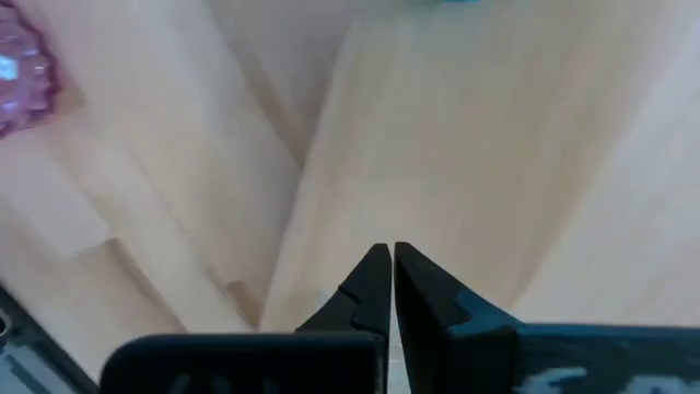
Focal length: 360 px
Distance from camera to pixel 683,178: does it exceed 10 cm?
yes
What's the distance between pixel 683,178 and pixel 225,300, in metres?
0.242 m
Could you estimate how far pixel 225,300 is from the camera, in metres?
0.228 m
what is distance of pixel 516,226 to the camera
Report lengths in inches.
5.9 in
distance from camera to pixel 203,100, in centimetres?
18.0 cm
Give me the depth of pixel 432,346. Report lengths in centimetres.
6.5 cm
